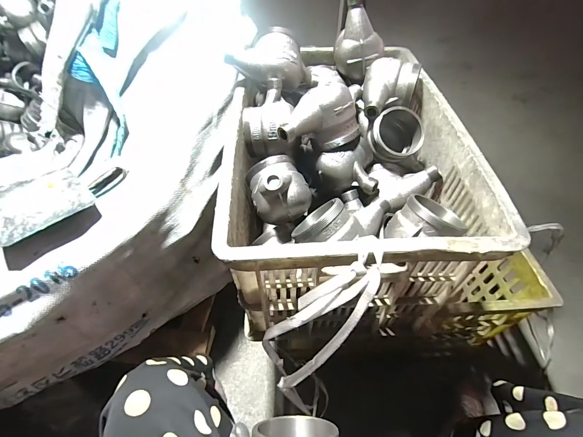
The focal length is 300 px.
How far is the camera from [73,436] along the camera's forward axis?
0.589m

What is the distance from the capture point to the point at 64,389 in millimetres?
587

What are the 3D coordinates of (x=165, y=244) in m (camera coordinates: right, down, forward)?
(-0.202, 0.041, 0.487)

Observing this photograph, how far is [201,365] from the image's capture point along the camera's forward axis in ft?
1.849

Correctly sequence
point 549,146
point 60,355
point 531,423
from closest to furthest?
point 531,423 < point 60,355 < point 549,146

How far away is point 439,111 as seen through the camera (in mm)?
467

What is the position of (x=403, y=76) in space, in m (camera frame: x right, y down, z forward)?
(0.175, -0.221, 0.472)

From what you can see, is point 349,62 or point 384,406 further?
point 384,406

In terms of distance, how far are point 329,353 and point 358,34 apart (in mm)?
489

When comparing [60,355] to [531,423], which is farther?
[60,355]

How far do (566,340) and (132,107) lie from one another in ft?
3.880

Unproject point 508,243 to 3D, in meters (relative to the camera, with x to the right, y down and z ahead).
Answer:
(0.215, 0.025, 0.301)

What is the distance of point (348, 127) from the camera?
44.4 centimetres

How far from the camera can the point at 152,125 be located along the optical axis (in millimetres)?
574

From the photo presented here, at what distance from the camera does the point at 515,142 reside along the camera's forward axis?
4.299 feet

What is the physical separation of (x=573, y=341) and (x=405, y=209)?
81.8 centimetres

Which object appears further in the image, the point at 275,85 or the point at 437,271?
the point at 275,85

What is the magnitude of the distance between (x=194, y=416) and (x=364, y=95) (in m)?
0.509

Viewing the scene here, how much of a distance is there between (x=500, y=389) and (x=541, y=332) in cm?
38.0

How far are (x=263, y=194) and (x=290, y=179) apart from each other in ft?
0.137

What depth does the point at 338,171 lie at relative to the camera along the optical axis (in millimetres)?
452

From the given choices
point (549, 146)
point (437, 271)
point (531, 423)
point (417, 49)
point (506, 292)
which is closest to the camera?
point (437, 271)

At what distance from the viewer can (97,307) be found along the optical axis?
1.540 feet
